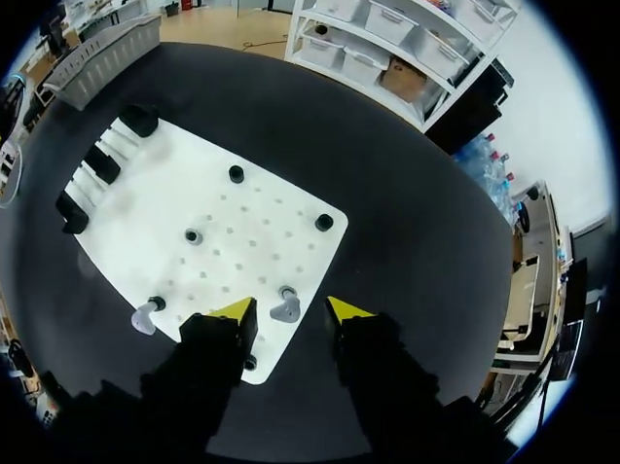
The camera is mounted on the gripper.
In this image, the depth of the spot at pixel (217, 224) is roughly 15cm.
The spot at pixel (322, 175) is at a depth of 18cm.
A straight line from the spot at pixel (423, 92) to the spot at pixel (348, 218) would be 193cm long.
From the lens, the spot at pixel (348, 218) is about 18cm away.
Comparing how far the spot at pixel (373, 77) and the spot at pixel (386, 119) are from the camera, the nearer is the spot at pixel (386, 119).
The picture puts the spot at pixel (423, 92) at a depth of 131cm.
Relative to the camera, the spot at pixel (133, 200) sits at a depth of 13cm.
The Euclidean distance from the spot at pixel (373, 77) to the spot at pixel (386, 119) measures 125cm.
